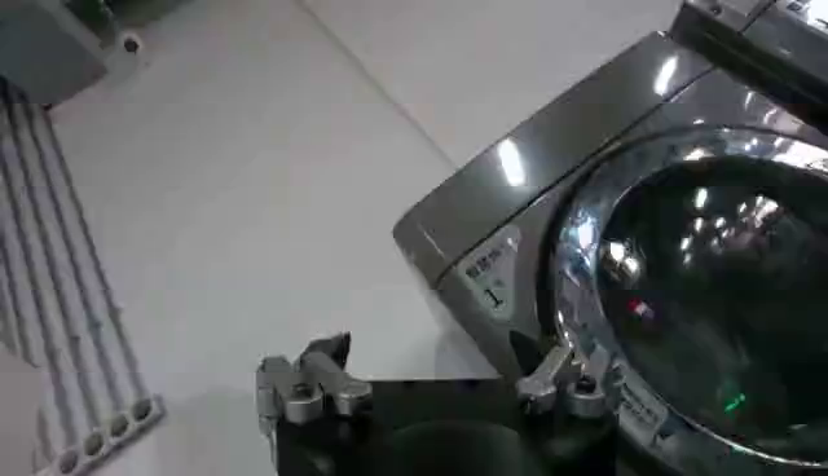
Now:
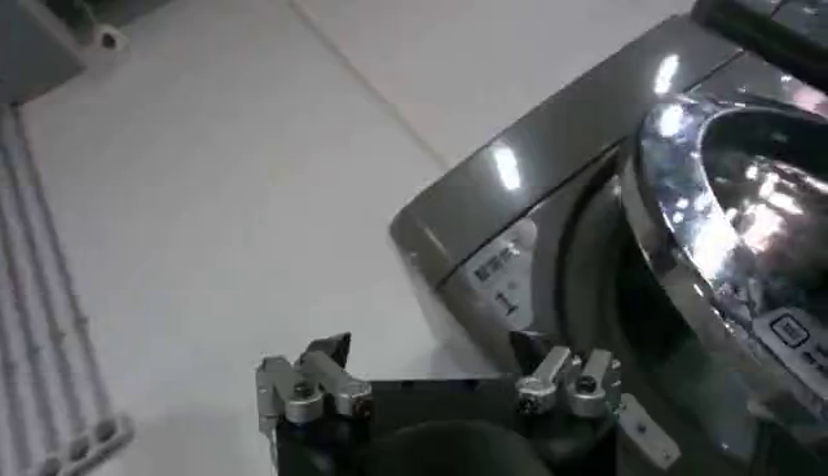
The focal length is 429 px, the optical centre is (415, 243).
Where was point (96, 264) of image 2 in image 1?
[126, 259]
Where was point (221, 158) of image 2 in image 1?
[238, 158]
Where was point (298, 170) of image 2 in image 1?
[310, 168]
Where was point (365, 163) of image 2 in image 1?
[374, 161]
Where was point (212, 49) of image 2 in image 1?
[227, 52]
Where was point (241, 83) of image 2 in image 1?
[255, 84]
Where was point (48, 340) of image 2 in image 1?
[86, 330]
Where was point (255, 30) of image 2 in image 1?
[267, 32]
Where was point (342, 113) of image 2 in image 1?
[351, 113]
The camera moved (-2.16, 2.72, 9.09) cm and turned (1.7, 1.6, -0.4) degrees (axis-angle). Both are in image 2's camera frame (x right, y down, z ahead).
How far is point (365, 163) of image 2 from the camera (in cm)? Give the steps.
In image 1: (374, 161)
Lens distortion: small
Corrected for the turn = (374, 161) rotated by (-1.7, -1.6, 0.4) degrees = (363, 174)
Shift in y = 174 - 163 = 11 px
Pixels from centre = 174 - 243 = -69 px
Depth = (focal length * move down - pixels from centre * move ahead) / shift = (429 * 2.72 - (-69) * 9.09) / 11 = (1166.88 - (-627.21)) / 11 = 1794.09 / 11 = 163.1 cm
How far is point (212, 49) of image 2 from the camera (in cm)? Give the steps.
In image 1: (227, 52)
Lens distortion: small
Corrected for the turn = (227, 52) rotated by (-1.7, -1.6, 0.4) degrees = (216, 63)
Shift in y = 63 - 49 = 14 px
Pixels from centre = 63 - 243 = -180 px
Depth = (focal length * move down - pixels from centre * move ahead) / shift = (429 * 2.72 - (-180) * 9.09) / 14 = (1166.88 - (-1636.2)) / 14 = 2803.08 / 14 = 200.2 cm
